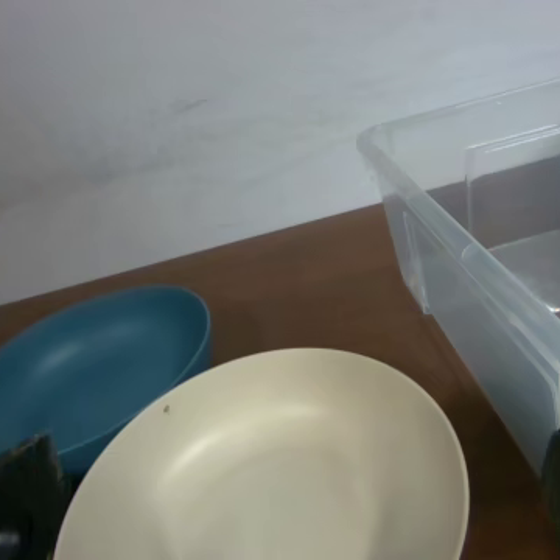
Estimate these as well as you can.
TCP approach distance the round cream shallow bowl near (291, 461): 16.3 centimetres.
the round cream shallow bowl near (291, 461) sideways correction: Left: 1.0 centimetres.
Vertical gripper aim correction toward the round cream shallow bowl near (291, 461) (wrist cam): Down.
